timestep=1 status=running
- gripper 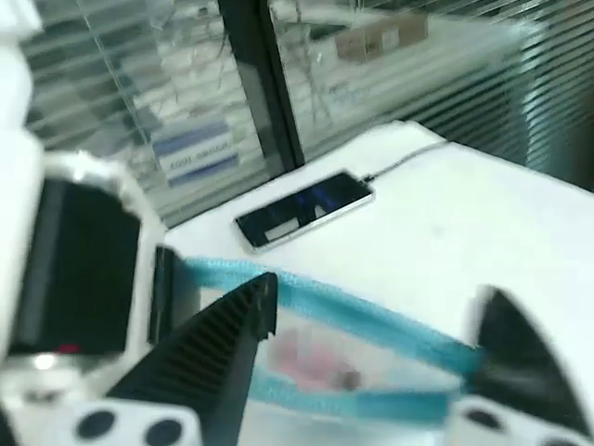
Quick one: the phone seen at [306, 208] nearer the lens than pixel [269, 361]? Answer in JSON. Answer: {"estimate": false}
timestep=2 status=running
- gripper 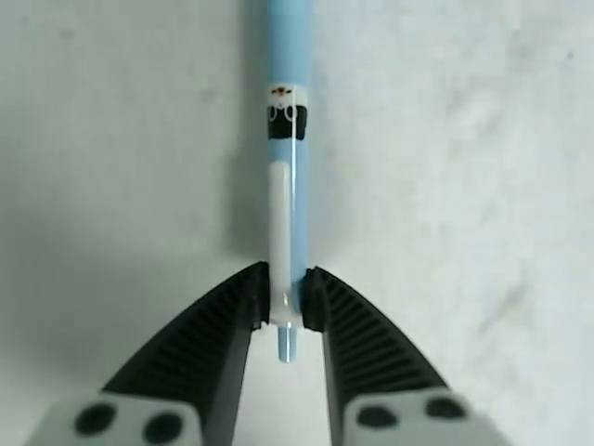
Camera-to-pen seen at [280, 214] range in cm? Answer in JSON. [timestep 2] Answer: {"estimate_cm": 12.2}
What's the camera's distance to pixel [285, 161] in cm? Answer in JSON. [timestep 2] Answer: {"estimate_cm": 11.9}
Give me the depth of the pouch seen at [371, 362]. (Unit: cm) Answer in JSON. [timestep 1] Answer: {"estimate_cm": 33.6}
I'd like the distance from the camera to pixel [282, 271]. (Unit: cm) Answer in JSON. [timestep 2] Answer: {"estimate_cm": 12.7}
